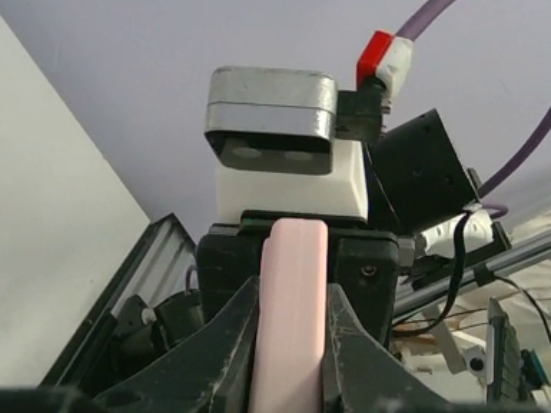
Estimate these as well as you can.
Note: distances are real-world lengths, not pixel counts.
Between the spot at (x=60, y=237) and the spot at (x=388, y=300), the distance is 52.5 cm.
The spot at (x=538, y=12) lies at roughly 76.4 cm from the camera.
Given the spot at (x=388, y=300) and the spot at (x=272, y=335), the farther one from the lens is the spot at (x=388, y=300).
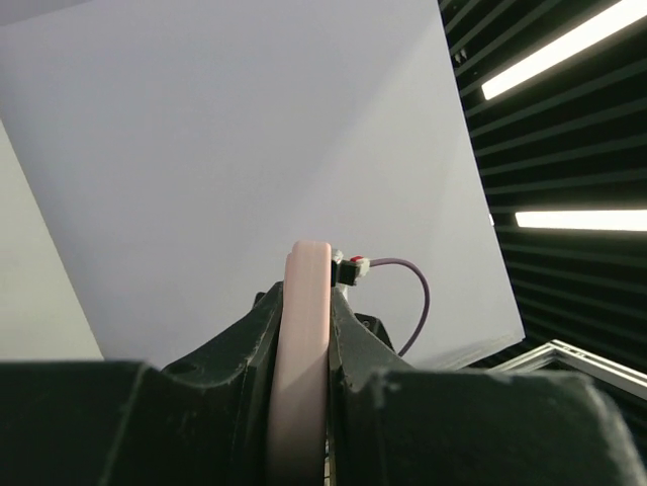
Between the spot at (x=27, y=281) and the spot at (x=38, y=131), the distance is 33.0 cm.
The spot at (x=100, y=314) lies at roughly 80.9 cm from the camera.
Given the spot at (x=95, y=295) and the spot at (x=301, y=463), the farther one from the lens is the spot at (x=95, y=295).
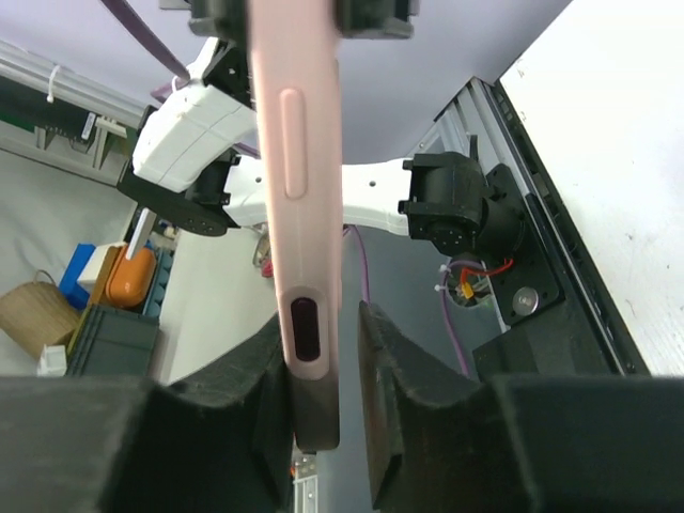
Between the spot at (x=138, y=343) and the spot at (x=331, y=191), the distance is 235.7 cm.
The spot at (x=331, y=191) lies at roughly 7.4 cm from the camera.
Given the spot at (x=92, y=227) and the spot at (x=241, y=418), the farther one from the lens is the spot at (x=92, y=227).
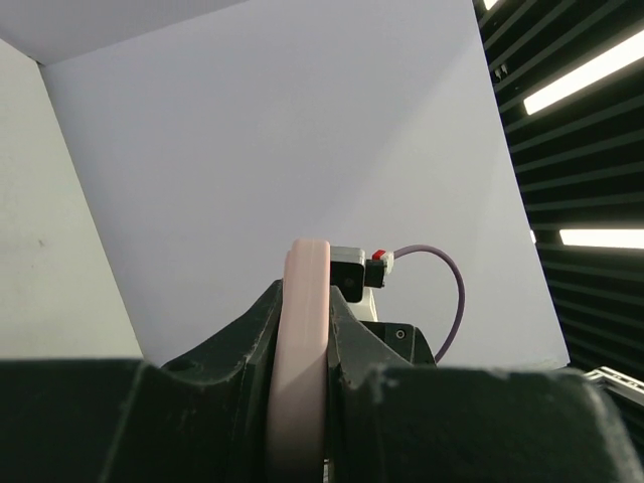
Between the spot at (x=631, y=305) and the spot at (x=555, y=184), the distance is 90.6 cm.
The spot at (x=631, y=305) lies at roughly 251.5 cm from the camera.
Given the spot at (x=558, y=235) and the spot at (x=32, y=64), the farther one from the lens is the spot at (x=558, y=235).
